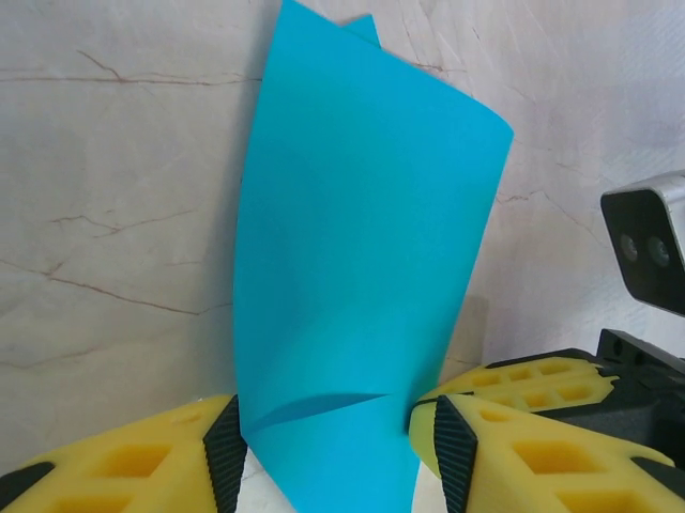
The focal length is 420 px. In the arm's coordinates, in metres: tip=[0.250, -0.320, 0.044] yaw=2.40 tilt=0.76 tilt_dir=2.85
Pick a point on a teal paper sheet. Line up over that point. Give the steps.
Teal paper sheet: pixel (375, 166)
Where the gripper would land: (280, 381)
Gap right in the picture ≈ 0.032 m
Gap up in the picture ≈ 0.057 m
Picture right, in the arm's axes = (cos(yaw), sin(yaw)) = (cos(2.40), sin(2.40)) = (-0.737, 0.675)
Picture up, in the arm's axes = (-sin(yaw), cos(yaw)) = (-0.675, -0.737)
Move = gap right × picture right + gap up × picture up = 0.032 × (-0.737, 0.675) + 0.057 × (-0.675, -0.737) = (-0.062, -0.020) m
Target = tip + move = (0.250, -0.320) + (-0.062, -0.020) = (0.188, -0.340) m
Distance to move = √((-0.062)² + (-0.020)²) = 0.065 m
Lined up to begin with (within 0.02 m)? 0.065 ≥ 0.02, so no
